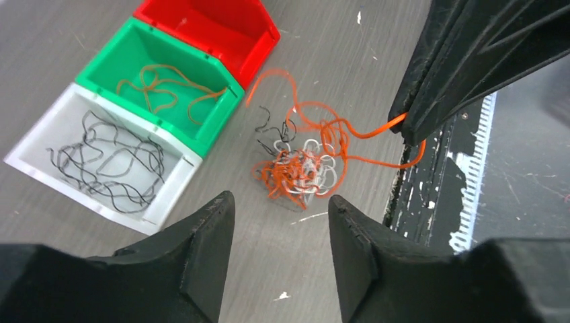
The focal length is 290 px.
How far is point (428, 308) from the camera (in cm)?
5.2
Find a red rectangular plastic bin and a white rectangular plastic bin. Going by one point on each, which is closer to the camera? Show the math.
Red rectangular plastic bin: pixel (228, 27), depth ~ 50.1 cm
White rectangular plastic bin: pixel (60, 134), depth ~ 36.8 cm
Depths: 36.8 < 50.1
Closer: white rectangular plastic bin
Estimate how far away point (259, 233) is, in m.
0.414
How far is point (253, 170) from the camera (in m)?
0.439
